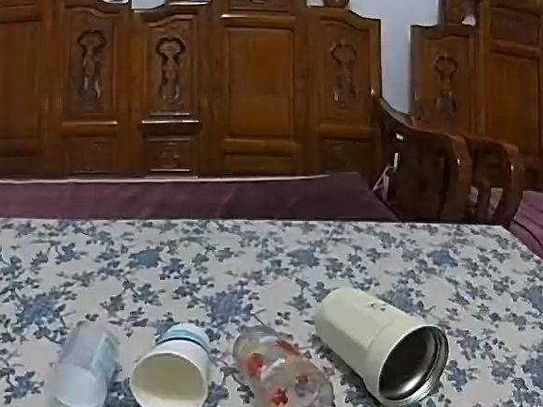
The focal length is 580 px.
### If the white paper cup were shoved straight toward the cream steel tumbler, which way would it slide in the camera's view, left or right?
right

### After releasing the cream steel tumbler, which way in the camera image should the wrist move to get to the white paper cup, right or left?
left

